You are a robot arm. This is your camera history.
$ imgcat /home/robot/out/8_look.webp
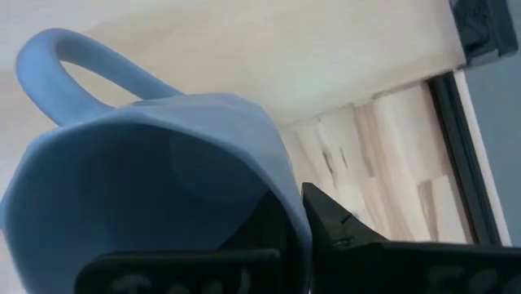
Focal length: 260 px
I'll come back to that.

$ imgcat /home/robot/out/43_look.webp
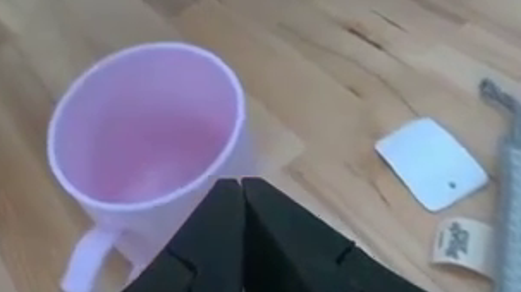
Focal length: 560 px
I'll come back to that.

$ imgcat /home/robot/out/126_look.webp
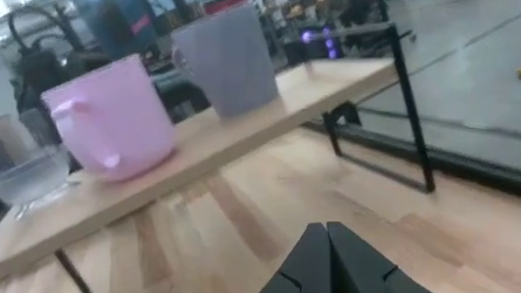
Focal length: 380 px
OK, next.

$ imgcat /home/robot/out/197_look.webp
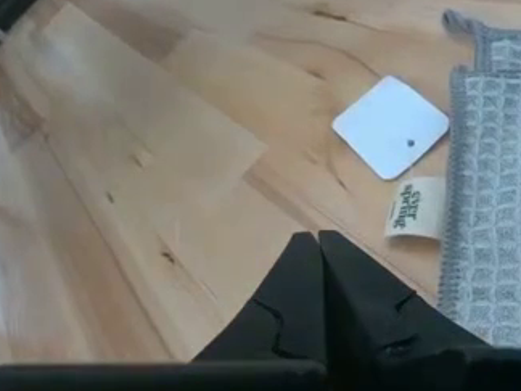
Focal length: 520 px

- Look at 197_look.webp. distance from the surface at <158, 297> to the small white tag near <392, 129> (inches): 5.2
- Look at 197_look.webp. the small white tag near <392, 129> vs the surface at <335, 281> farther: small white tag near <392, 129>
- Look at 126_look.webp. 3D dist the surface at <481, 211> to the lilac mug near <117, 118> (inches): 13.2
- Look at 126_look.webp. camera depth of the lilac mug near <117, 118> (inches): 12.7
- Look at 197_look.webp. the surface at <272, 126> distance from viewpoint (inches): 10.5
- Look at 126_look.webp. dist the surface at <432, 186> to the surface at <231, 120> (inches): 8.9
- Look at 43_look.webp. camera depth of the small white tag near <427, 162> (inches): 12.0
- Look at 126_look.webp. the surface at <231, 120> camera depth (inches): 15.7
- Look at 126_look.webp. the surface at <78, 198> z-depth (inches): 13.8
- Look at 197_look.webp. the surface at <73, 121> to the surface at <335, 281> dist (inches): 14.2
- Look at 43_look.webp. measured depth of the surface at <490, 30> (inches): 13.8
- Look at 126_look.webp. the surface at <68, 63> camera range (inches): 22.9
